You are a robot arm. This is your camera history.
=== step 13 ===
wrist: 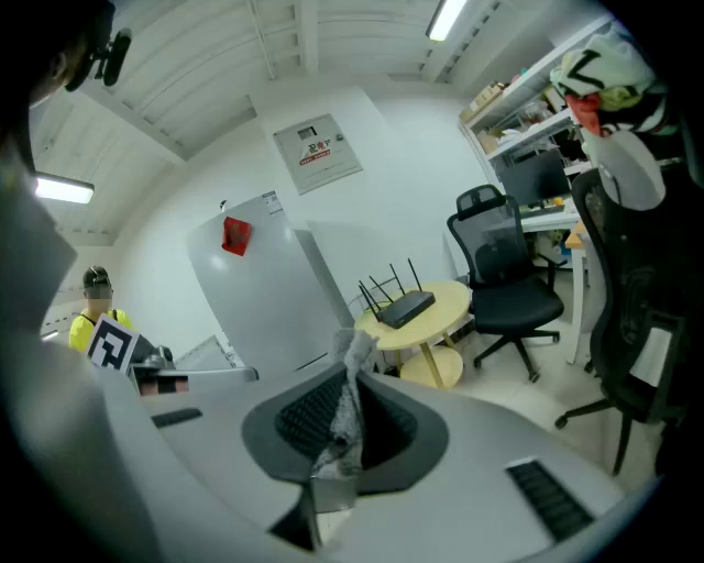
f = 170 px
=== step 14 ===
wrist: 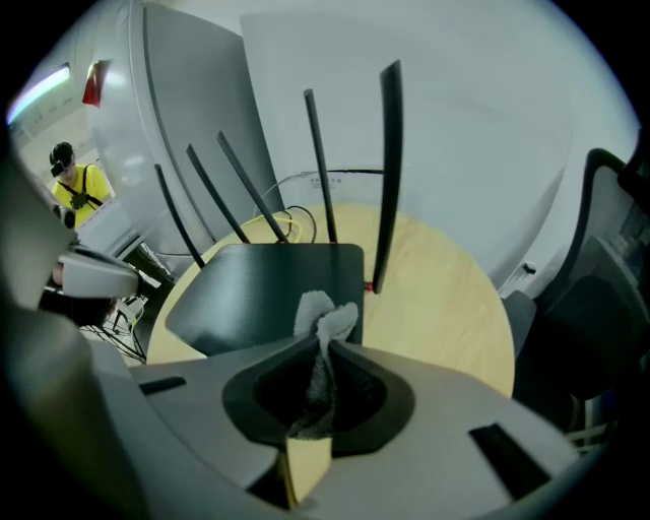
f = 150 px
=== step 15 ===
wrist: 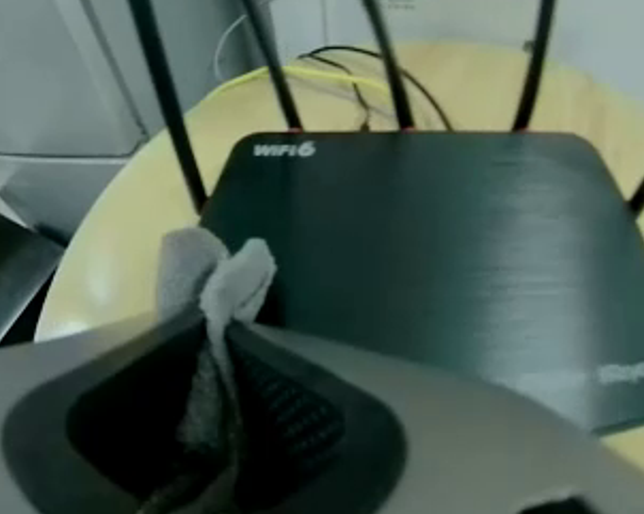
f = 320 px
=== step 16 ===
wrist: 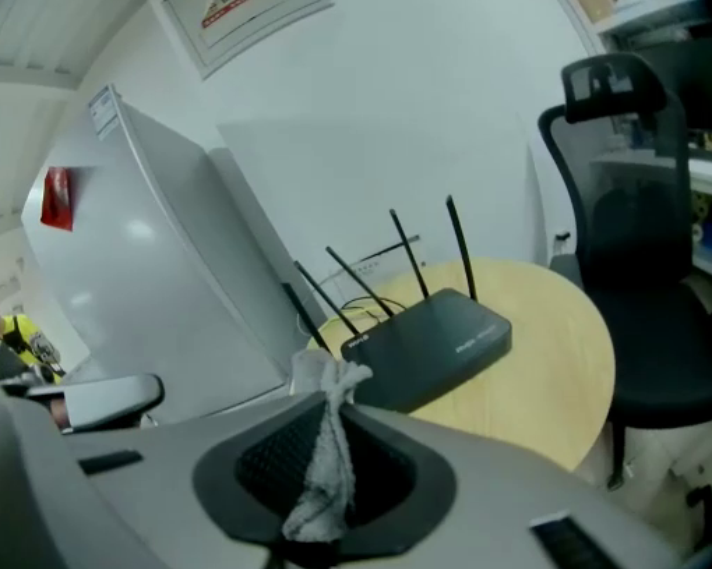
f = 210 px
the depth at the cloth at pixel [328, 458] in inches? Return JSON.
{"value_in": 3.6}
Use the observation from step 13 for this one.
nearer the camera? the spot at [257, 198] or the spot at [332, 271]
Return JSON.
{"value": "spot at [257, 198]"}
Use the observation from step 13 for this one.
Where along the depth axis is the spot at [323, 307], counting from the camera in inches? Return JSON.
{"value_in": 31.7}
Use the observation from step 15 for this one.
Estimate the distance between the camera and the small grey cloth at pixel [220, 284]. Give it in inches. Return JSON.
{"value_in": 4.6}
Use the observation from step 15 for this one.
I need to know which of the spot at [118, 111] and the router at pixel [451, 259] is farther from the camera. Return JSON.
{"value": "spot at [118, 111]"}
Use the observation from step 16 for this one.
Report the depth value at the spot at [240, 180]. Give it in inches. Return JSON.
{"value_in": 29.8}
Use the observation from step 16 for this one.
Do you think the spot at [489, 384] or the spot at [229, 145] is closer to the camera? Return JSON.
{"value": "spot at [489, 384]"}
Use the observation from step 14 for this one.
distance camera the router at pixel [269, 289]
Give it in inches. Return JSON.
{"value_in": 6.6}
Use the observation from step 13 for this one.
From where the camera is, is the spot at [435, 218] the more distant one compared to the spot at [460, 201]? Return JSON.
{"value": true}
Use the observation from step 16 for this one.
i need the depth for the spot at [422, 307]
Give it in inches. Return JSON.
{"value_in": 15.8}
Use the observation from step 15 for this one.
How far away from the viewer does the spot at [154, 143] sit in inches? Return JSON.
{"value_in": 11.5}
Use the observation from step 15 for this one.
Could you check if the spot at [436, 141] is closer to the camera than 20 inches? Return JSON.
{"value": true}
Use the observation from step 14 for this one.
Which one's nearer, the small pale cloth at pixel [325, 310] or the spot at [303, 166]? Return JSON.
{"value": "small pale cloth at pixel [325, 310]"}
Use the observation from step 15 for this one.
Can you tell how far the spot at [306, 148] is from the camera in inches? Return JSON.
{"value_in": 8.2}
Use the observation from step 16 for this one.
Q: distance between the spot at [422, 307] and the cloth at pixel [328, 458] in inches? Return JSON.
{"value_in": 13.6}
